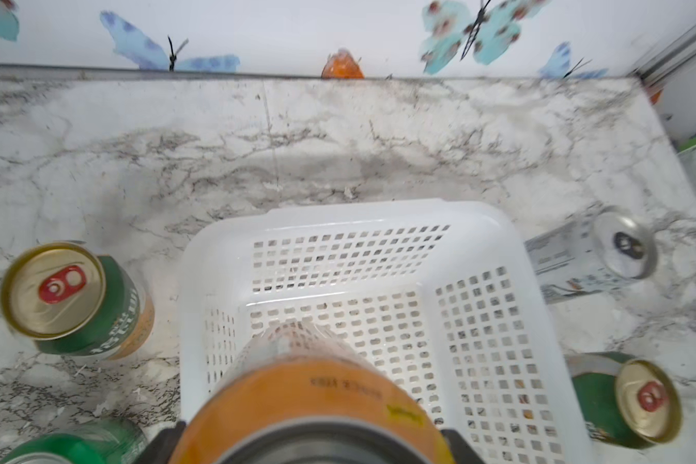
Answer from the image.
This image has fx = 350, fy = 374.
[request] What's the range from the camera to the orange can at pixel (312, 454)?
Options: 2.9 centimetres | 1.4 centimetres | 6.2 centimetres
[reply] 6.2 centimetres
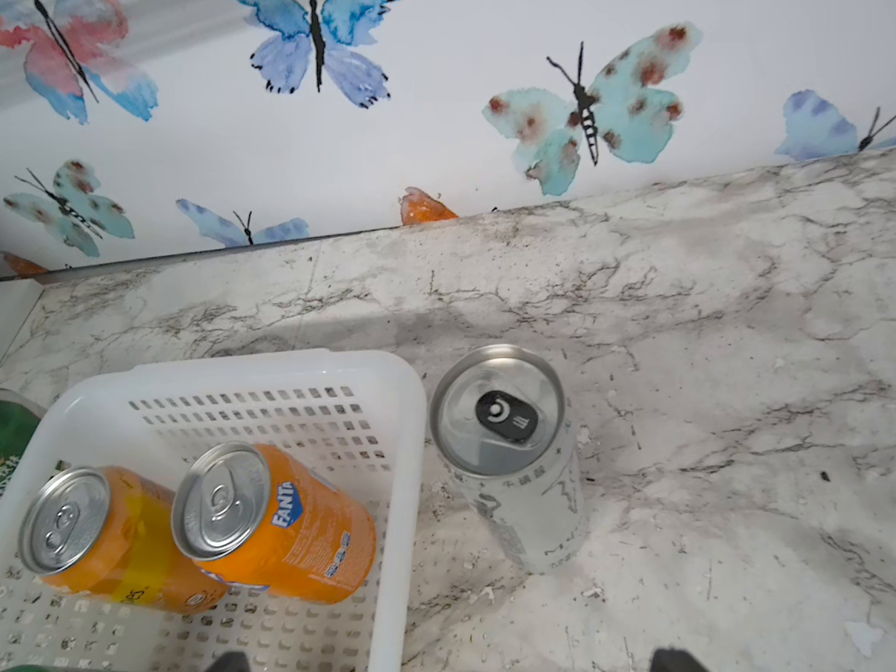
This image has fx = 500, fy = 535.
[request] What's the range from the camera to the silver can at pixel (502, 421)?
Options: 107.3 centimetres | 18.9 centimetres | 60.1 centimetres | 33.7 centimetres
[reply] 18.9 centimetres
